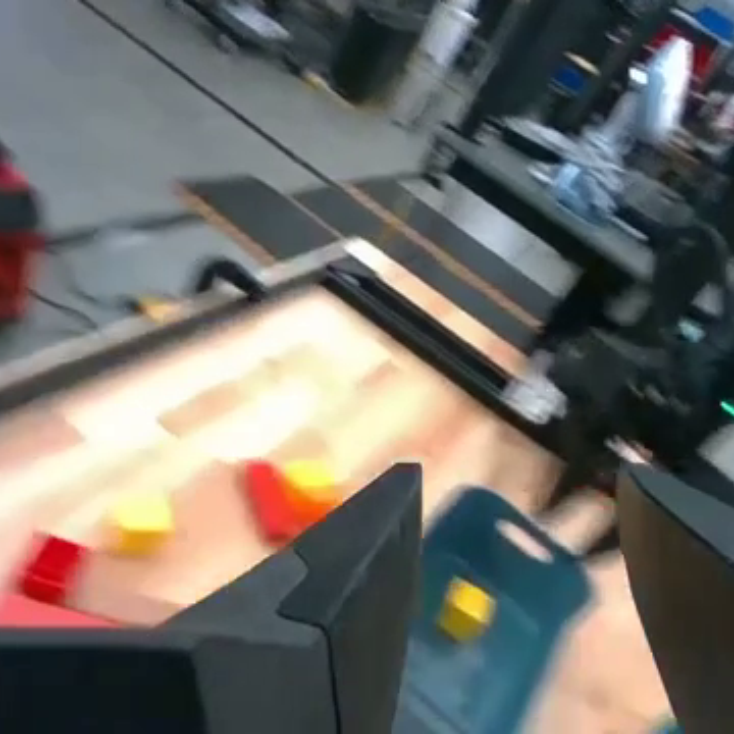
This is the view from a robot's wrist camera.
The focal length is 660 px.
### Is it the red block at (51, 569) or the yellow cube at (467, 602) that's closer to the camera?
It's the red block.

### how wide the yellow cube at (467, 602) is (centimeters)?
My estimate is 3.9 centimetres.

